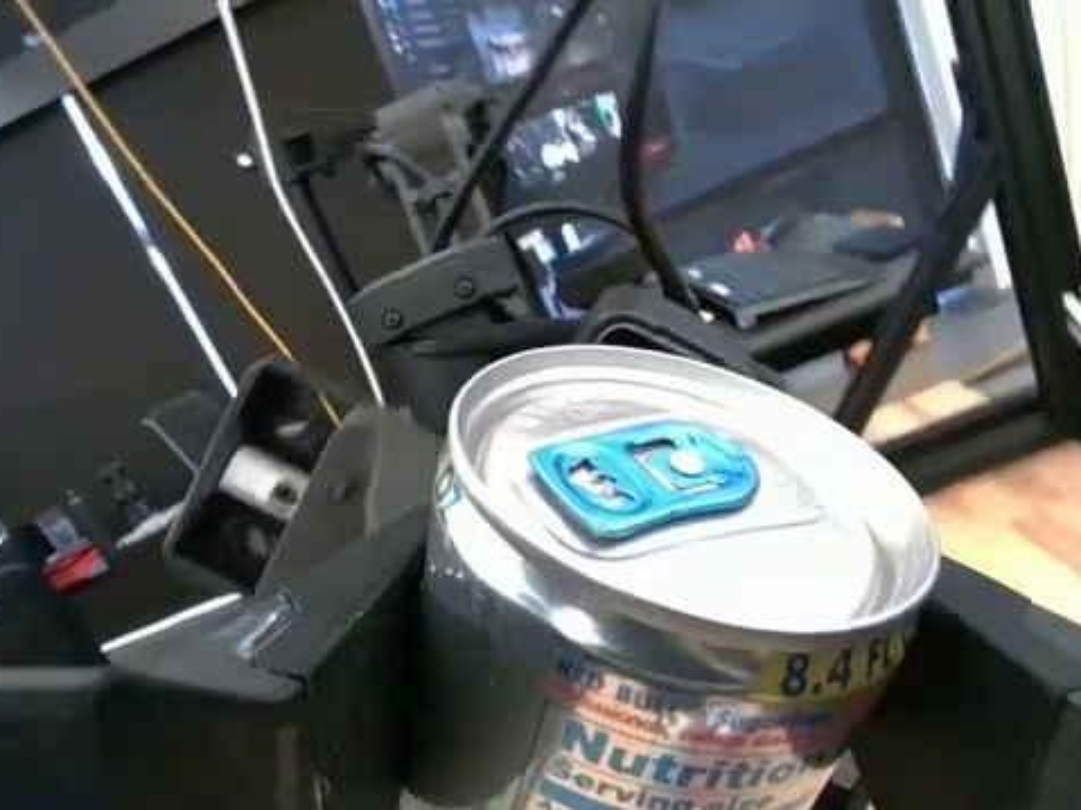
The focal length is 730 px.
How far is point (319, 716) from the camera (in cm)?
6.6
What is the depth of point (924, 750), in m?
0.075
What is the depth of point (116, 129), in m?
2.600
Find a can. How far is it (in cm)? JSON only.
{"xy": [684, 551], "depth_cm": 7.8}
